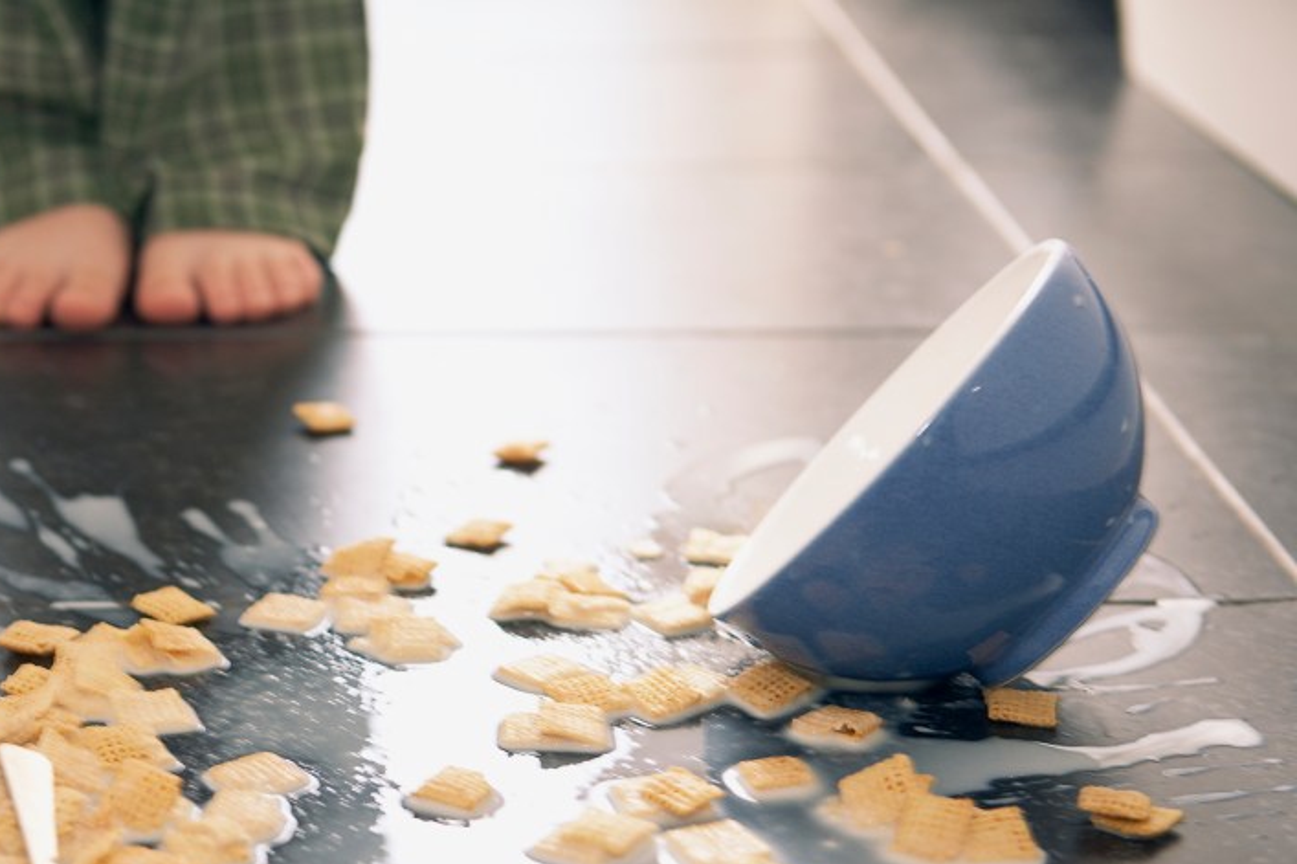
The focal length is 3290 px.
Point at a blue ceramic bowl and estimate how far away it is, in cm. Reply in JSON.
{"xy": [964, 496], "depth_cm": 91.6}
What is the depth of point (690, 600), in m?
1.03
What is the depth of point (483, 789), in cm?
90.6
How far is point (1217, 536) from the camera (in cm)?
108.7
